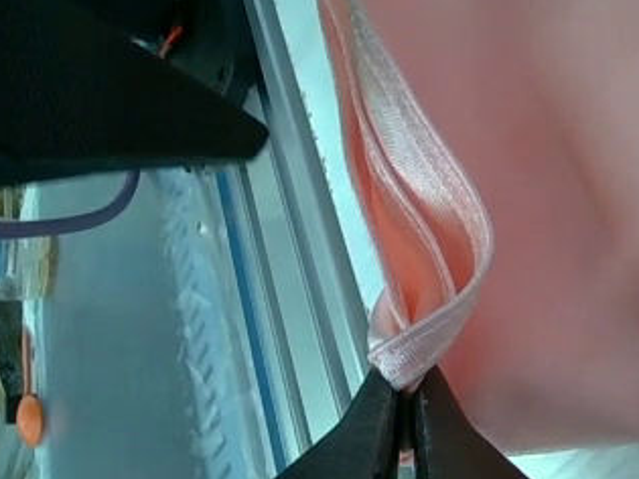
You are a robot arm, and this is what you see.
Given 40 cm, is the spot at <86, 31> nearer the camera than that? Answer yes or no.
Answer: Yes.
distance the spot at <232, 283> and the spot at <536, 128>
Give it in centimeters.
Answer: My estimate is 17.8 cm.
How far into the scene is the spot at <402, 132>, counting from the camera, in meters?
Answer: Close to 0.156 m.
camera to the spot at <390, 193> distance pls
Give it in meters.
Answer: Roughly 0.155 m.
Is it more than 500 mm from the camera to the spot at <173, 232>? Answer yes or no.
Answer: No.
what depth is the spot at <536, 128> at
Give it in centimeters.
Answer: I'd say 17.3 cm.
